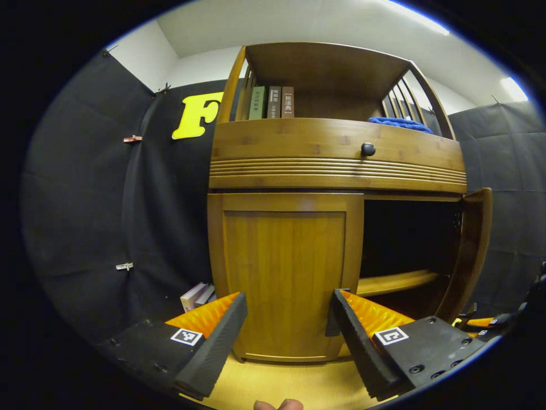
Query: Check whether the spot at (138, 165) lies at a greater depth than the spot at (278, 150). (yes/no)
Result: Yes
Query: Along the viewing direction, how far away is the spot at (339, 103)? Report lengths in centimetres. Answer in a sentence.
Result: The image puts the spot at (339, 103) at a depth of 65.5 centimetres.
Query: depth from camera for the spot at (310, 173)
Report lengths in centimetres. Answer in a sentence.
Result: The distance between the lens and the spot at (310, 173) is 29.6 centimetres.
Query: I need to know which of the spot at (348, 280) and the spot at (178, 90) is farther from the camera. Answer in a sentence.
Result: Of the spot at (348, 280) and the spot at (178, 90), the one sitting further away is the spot at (178, 90).
